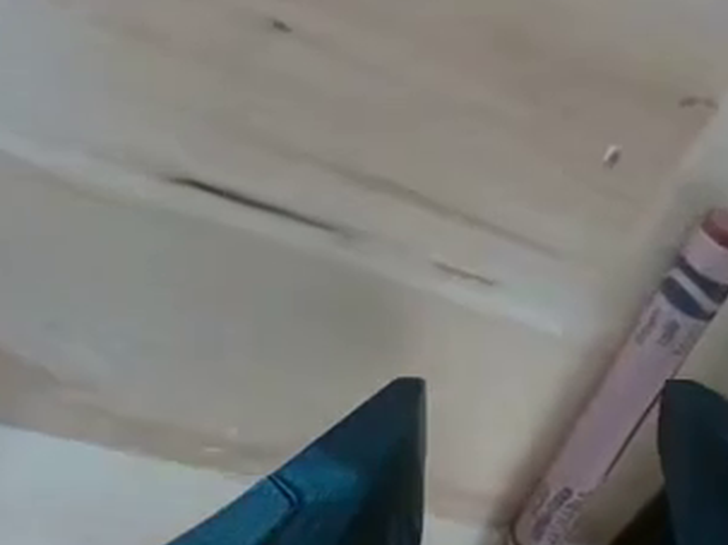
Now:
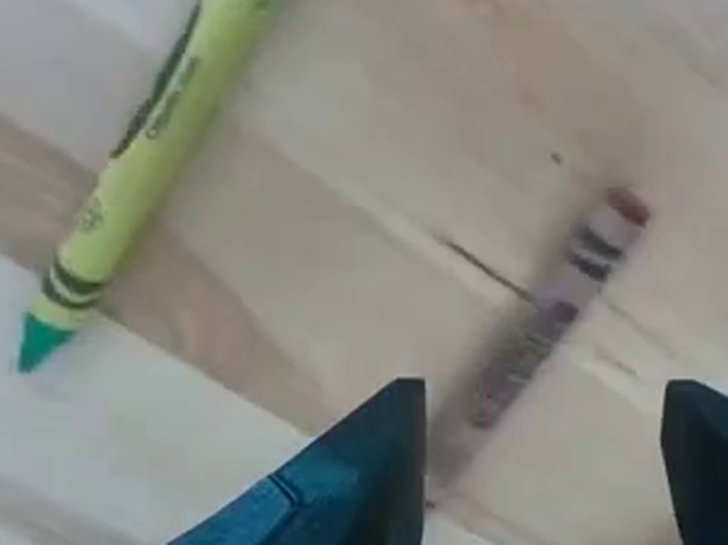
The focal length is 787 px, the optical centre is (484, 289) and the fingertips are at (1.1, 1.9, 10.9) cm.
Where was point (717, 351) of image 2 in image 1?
[593, 230]
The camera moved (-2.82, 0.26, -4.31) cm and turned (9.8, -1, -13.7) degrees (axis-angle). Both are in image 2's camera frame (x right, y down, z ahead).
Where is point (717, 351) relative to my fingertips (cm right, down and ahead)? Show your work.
Same point in image 1: (593, 230)
Lens distortion: small
Corrected for the turn = (593, 230) rotated by (-9.8, 1, 13.7) degrees = (602, 393)
Shift in x = 602 − 717 = -115 px
Pixels from centre = 602 − 484 = 118 px
Depth = (focal length × move right − pixels from centre × move ahead) / shift = (787 × (-2.82) − 118 × (-4.31)) / (-115) = (-2219.34 − (-508.58)) / (-115) = -1710.76 / (-115) = 14.9 cm
Right of the camera = (x − centre x) × depth / focal length = (717 − 484) × 14.9 / 787 = 4.4 cm
Down from the camera = (y − centre y) × depth / focal length = (351 − 289) × 14.9 / 787 = 1.2 cm
Offset = (right, down, depth) − fingertips = (4.4, 1.2, 14.9) − (1.1, 1.9, 10.9) = (3.3, -0.7, 4.0) cm
Would closing now pinch that exact spot? no
